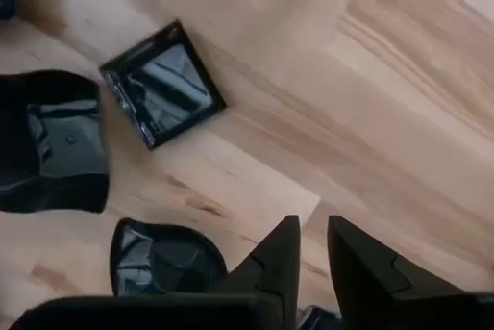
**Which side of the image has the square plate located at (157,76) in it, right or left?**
left

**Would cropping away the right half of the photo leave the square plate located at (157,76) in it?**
yes

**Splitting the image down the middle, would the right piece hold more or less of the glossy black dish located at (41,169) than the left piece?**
less

